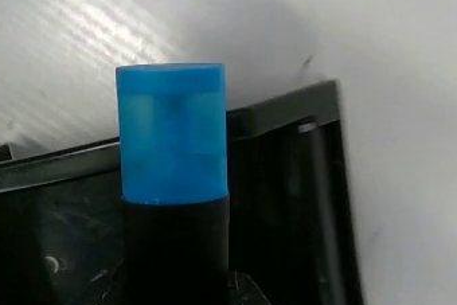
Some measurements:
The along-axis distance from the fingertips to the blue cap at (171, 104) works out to 10 mm.
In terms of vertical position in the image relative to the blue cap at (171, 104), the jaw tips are further down.
